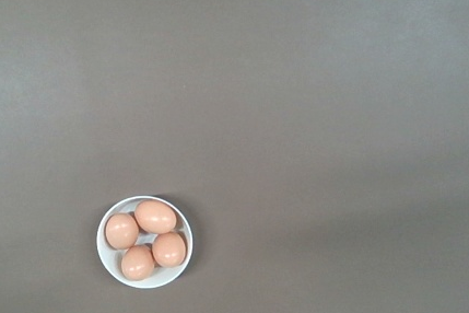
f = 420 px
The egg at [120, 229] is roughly 0.04 metres across.
